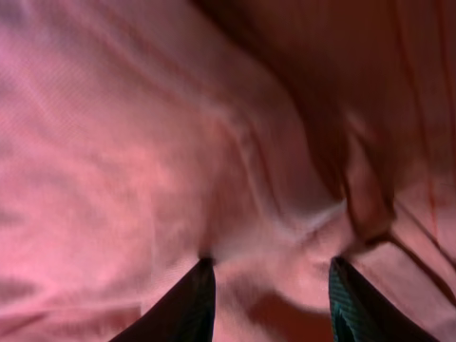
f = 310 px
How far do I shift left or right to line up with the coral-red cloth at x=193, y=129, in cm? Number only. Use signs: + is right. -1.8
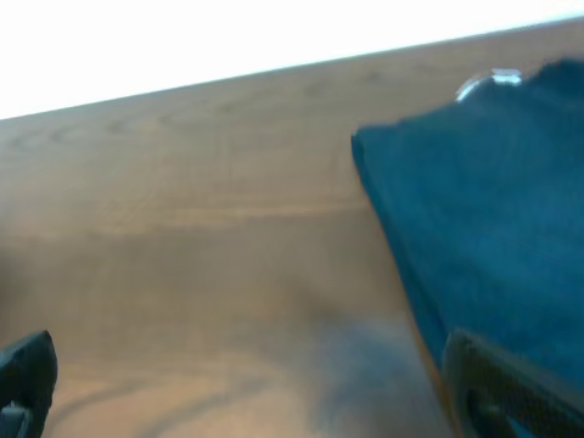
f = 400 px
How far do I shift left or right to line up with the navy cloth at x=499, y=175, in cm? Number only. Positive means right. +23.2
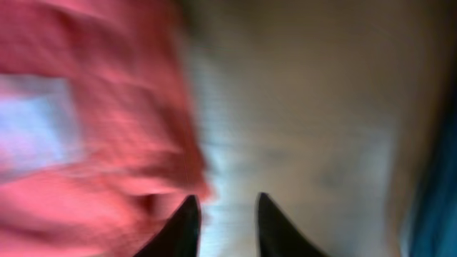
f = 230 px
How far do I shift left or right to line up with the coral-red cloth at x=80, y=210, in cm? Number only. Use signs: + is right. -12.3
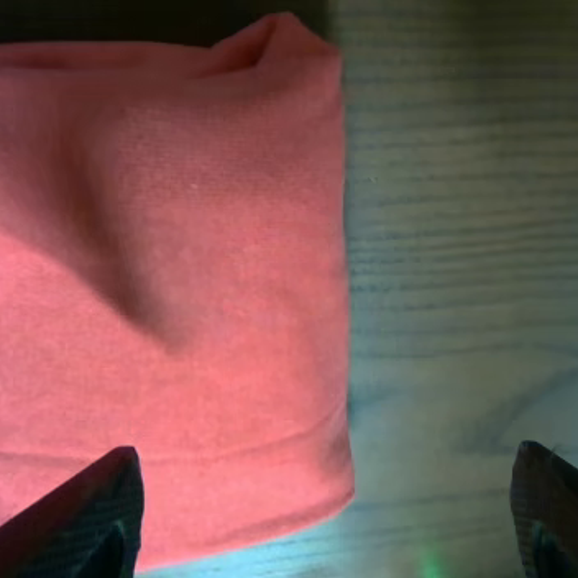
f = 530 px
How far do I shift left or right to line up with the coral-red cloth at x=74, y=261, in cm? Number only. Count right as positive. -5.2
